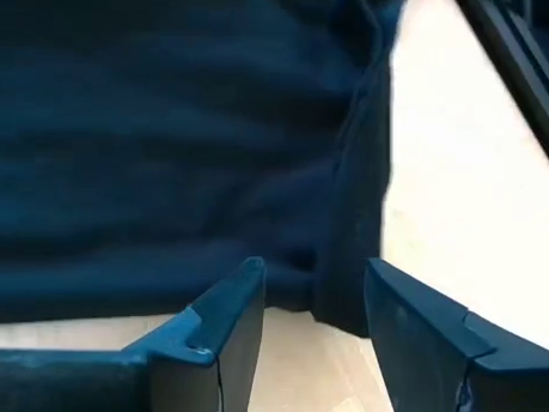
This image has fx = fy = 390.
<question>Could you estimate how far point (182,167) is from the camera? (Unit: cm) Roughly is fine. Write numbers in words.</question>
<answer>fourteen centimetres</answer>
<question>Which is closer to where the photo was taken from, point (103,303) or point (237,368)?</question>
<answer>point (237,368)</answer>
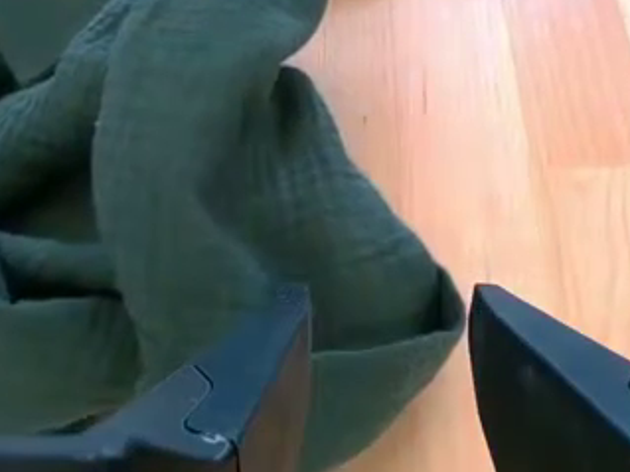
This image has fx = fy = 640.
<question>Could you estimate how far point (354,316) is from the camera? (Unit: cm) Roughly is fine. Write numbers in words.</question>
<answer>sixteen centimetres</answer>
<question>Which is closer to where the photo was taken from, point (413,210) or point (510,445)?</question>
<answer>point (510,445)</answer>
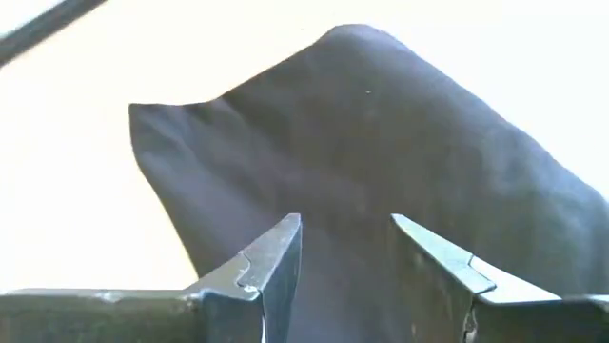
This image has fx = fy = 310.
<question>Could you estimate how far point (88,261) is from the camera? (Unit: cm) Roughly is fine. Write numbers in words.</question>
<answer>twenty-two centimetres</answer>
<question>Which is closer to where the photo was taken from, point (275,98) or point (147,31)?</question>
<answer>point (275,98)</answer>
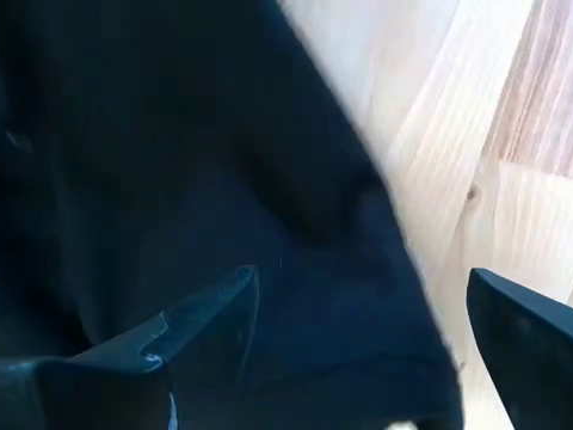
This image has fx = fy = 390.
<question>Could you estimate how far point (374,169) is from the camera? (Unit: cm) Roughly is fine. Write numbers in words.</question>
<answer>fifteen centimetres</answer>
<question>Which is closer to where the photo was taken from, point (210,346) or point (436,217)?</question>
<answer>point (210,346)</answer>
